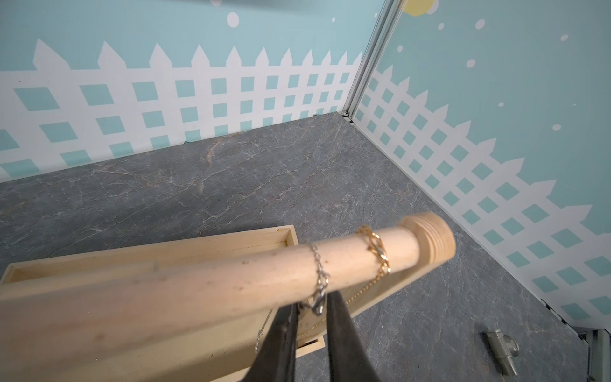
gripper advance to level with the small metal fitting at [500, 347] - 0.118 m
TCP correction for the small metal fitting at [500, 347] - Right by 0.287 m and down by 0.258 m
